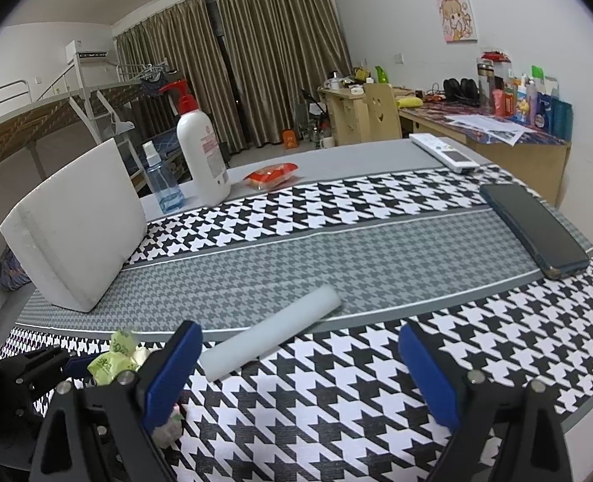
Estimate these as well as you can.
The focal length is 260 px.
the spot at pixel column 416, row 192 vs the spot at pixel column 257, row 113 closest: spot at pixel column 416, row 192
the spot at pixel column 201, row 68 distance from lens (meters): 2.89
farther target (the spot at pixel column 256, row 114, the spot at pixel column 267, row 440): spot at pixel column 256, row 114
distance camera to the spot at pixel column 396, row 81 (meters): 1.83
